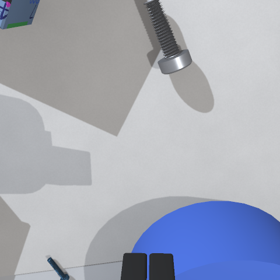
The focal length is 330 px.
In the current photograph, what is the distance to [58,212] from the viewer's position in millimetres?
194

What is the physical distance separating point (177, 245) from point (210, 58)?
94 millimetres

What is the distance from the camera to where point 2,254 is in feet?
0.678

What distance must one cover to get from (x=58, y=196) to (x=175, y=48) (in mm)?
105

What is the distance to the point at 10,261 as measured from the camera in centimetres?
20.9

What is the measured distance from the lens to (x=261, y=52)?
0.517ft

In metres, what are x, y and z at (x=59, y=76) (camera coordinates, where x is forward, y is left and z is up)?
(0.164, 0.039, 0.031)

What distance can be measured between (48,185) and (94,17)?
94 millimetres

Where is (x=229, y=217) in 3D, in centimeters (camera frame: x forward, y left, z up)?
(17.5, -4.8, -4.1)

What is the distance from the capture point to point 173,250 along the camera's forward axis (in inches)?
6.44

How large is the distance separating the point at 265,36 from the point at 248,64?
1.4 cm

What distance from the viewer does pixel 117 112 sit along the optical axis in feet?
0.560

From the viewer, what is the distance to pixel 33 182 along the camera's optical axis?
187mm

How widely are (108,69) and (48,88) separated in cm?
3.2

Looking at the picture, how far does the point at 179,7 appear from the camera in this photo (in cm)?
15.1

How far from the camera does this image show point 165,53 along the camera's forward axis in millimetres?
150

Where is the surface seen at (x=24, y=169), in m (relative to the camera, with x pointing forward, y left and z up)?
(0.184, 0.063, -0.017)
